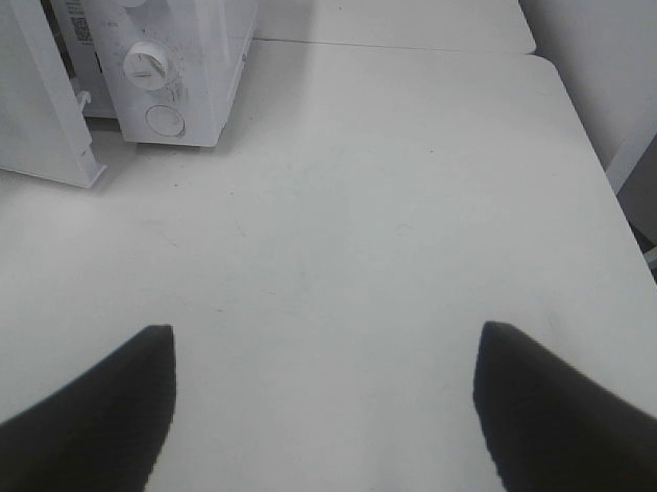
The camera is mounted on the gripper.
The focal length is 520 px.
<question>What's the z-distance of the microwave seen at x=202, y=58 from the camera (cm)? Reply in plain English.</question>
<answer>Relative to the camera, the microwave seen at x=202, y=58 sits at a depth of 44.6 centimetres.</answer>
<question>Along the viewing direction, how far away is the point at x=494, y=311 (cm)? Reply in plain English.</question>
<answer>Along the camera's viewing axis, the point at x=494, y=311 is 42.6 centimetres out.</answer>
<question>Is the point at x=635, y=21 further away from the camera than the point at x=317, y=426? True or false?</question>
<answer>True.</answer>
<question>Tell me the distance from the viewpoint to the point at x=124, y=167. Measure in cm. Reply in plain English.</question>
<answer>The estimated depth of the point at x=124, y=167 from the camera is 52.2 centimetres.</answer>
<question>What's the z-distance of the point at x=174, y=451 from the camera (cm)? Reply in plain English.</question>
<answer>The point at x=174, y=451 appears at a camera distance of 34.7 centimetres.</answer>
